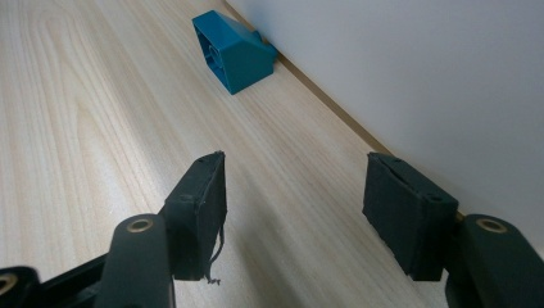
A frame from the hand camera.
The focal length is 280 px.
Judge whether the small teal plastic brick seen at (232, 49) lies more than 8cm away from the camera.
yep
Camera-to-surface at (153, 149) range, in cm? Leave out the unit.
14.4
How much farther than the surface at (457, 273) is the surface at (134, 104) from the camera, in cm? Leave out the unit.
10.0
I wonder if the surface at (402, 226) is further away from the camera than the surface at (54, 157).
nope
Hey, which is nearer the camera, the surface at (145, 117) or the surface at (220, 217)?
surface at (220, 217)
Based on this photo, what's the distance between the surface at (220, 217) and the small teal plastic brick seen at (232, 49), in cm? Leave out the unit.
8.7
